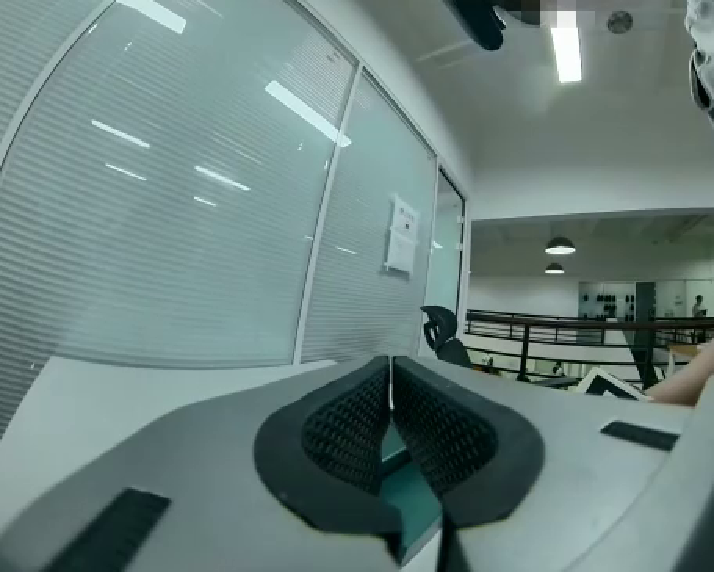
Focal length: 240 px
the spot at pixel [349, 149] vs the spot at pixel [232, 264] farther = the spot at pixel [349, 149]
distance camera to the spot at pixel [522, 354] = 7 feet
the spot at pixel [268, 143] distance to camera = 3 feet
